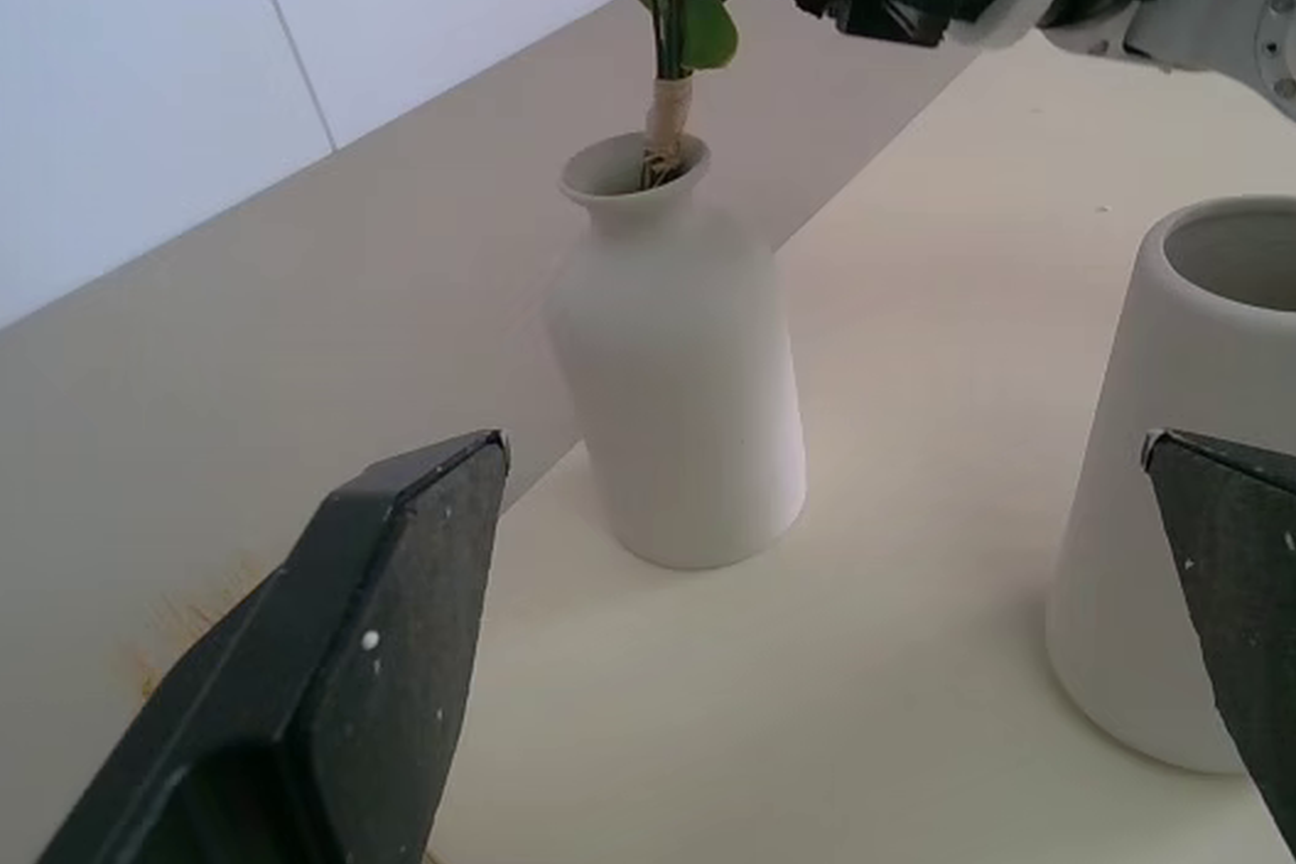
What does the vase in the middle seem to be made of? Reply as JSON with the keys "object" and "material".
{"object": "middle vase", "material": "matte ceramic"}
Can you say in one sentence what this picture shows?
It shows a view between two dark gripper fingers of two off-white vases on a pale surface, one of them holding a leafy green stem.
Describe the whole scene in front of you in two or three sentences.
Two pale vases stand on a light-coloured surface, one in the middle with a green-leaved stem in it and one at the right that is partly cut off by the frame. My two dark gripper fingers reach in from the lower left and right, and part of another piece of grey and black machinery shows at the top right. Behind the surface is a greyish strip, with a white panelled area at the top left and a wispy orange-tan tuft partly hidden behind my left finger.
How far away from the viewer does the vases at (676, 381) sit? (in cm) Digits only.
30.7
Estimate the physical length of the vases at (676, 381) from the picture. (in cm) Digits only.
15.4
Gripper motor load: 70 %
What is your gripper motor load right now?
70 %
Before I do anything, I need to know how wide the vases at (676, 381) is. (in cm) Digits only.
7.6
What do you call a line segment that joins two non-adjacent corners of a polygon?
It is called a diagonal.
